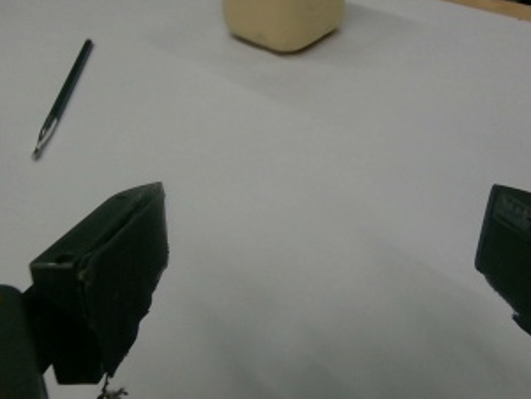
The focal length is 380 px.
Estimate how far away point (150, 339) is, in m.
0.151
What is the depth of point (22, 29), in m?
0.356
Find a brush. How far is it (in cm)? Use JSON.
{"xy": [64, 96], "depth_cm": 26.7}
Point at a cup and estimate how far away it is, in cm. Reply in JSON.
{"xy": [284, 6], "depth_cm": 27.0}
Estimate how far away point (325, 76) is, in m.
0.282
